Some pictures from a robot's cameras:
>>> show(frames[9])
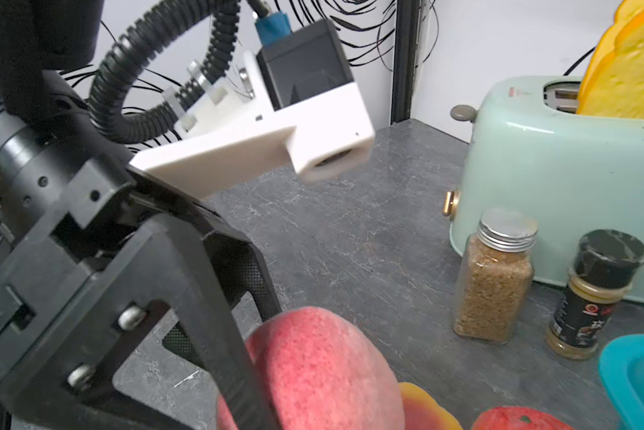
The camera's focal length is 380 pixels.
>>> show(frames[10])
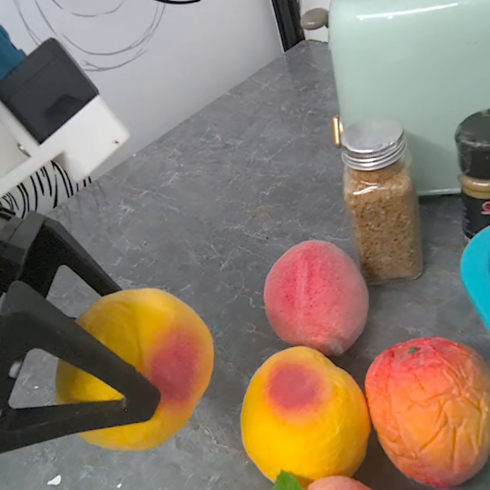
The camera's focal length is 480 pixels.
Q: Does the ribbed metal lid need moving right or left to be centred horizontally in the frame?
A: left
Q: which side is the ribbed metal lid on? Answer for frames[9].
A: right
